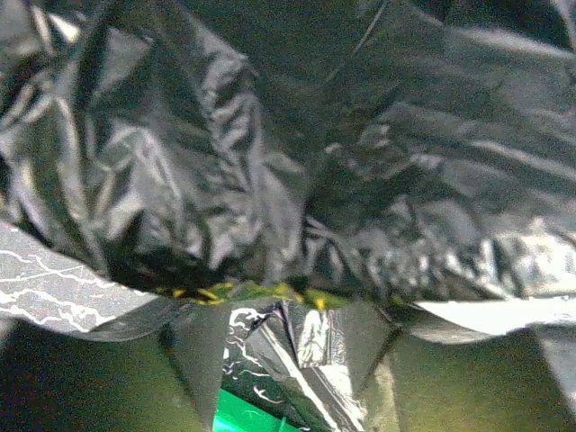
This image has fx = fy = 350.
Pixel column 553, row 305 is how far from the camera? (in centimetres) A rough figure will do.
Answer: 28 centimetres
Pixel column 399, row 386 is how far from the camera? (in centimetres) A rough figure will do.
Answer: 7 centimetres
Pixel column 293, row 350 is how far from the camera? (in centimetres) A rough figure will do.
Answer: 29 centimetres
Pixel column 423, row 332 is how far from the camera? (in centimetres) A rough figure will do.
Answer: 7 centimetres
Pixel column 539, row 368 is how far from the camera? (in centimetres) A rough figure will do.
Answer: 4 centimetres
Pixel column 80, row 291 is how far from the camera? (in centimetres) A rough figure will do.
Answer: 34 centimetres
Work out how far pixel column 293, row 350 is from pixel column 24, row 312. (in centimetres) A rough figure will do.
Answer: 28 centimetres
